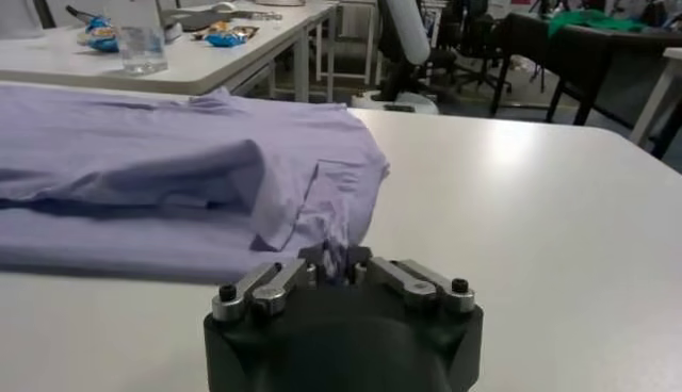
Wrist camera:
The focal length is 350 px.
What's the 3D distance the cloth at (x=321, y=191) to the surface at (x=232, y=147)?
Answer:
The surface at (x=232, y=147) lies at a distance from the cloth at (x=321, y=191) of about 7.8 centimeters.
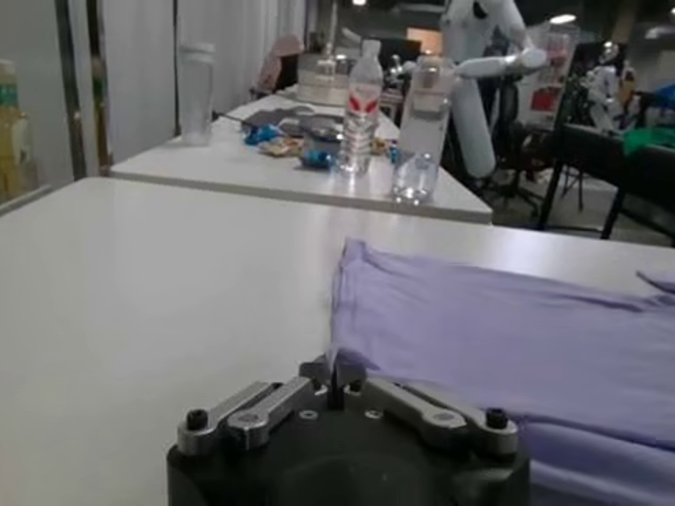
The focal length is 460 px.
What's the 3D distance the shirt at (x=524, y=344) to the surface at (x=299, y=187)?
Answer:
The surface at (x=299, y=187) lies at a distance from the shirt at (x=524, y=344) of about 42.8 centimeters.
